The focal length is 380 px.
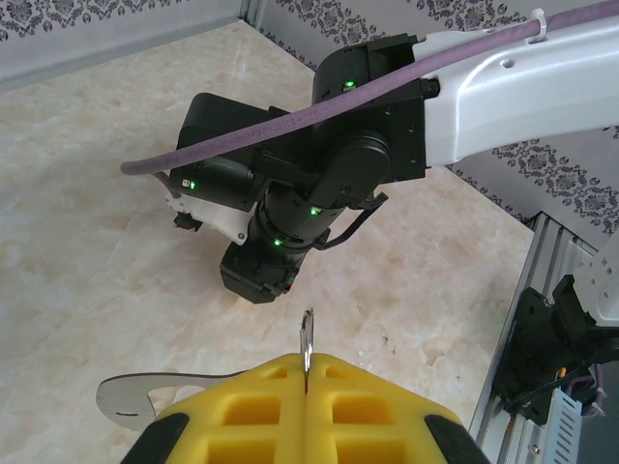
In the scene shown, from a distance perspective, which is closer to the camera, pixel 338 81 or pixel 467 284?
pixel 338 81

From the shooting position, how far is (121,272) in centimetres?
40.3

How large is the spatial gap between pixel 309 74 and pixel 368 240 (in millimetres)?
389

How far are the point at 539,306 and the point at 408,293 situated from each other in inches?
8.32

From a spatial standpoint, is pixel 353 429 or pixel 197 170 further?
pixel 197 170

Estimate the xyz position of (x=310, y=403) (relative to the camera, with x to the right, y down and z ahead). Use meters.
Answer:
(0.001, 0.030, 0.068)

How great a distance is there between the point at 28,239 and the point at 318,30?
0.66 metres

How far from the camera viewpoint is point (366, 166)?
0.21 m

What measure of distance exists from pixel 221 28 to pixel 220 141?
2.151ft

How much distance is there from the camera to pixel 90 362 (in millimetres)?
347

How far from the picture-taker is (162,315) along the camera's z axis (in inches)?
15.41

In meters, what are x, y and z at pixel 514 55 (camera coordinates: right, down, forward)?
(0.105, -0.090, 0.187)

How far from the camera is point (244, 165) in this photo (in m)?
0.25

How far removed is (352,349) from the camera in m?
0.43

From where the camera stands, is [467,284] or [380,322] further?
[467,284]

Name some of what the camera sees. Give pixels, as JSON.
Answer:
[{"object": "keyring", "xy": [307, 337]}]

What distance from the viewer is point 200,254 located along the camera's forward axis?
0.45 metres

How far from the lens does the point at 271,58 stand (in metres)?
0.73
